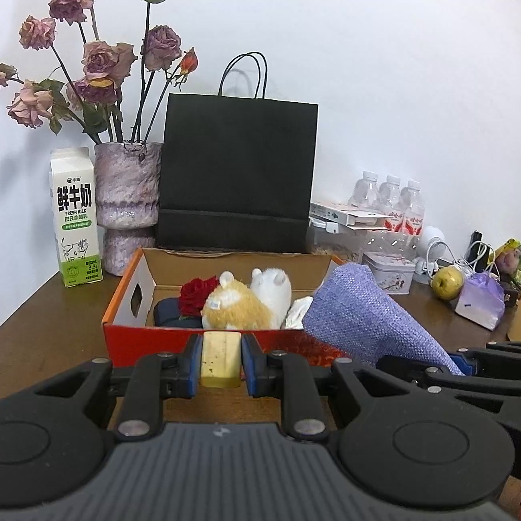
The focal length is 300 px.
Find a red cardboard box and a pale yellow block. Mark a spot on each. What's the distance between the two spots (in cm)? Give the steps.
Red cardboard box: at (143, 341), depth ≈ 26.4 cm
Pale yellow block: at (220, 357), depth ≈ 13.4 cm
Gap across the image ≈ 7.6 cm
Depth gap = 26.4 - 13.4 = 13.0 cm
Distance = √(gap across the image² + depth gap²) = √(7.6² + 13.0²) = 15.1 cm
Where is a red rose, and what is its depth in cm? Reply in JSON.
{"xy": [196, 296], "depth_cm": 34.9}
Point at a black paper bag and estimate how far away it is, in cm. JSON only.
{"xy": [238, 172], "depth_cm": 47.5}
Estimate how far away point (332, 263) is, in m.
0.492
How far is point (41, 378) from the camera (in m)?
0.267
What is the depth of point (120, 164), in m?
0.447
